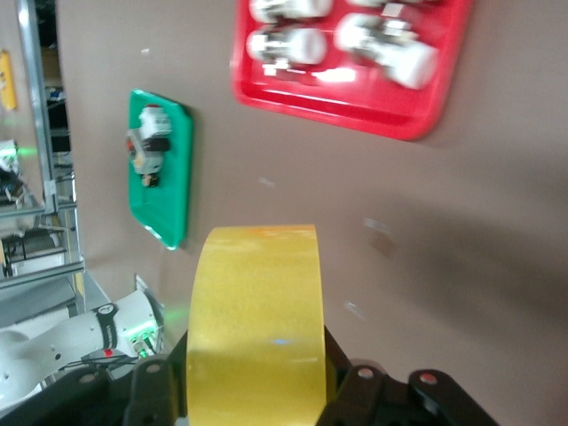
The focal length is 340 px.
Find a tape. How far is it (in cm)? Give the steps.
Pixel: (257, 346)
Opposite edges: (189, 326), (323, 326)
Size in the image = 323 − 189 = 134 px
Physical size ≈ 5.0 cm
Distance from the camera = focal length × physical size ÷ size in the image = 340 × 5.0 ÷ 134 = 12.7 cm
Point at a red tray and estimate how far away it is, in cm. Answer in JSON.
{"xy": [340, 92], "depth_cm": 43.7}
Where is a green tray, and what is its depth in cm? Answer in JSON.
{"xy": [158, 208], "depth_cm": 87.1}
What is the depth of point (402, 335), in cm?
43.9
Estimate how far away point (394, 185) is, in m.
0.41
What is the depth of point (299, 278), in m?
0.13
